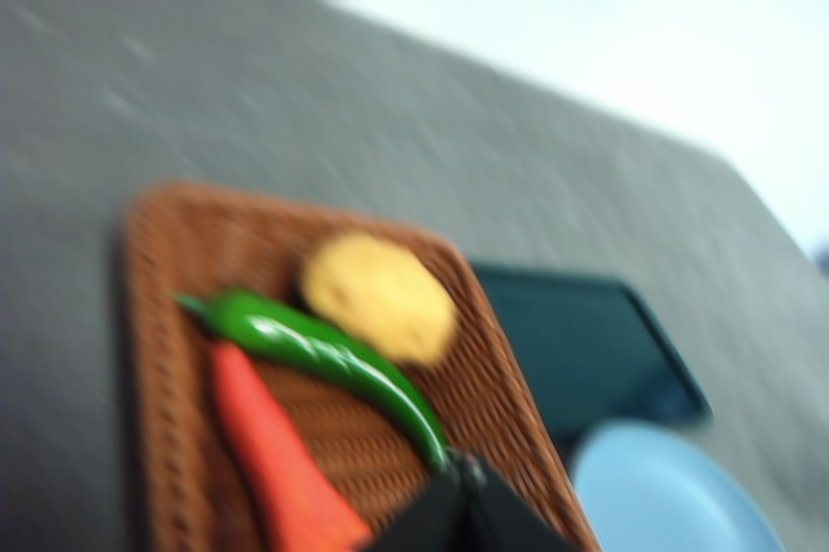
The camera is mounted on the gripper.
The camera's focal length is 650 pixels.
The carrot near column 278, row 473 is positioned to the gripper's left.
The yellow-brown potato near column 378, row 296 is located 219 mm from the end effector's fingertips.
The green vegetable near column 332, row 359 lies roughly 218 mm from the fingertips.
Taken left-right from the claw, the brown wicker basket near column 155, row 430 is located 113 mm left.
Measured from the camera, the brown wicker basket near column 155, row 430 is 239 mm away.
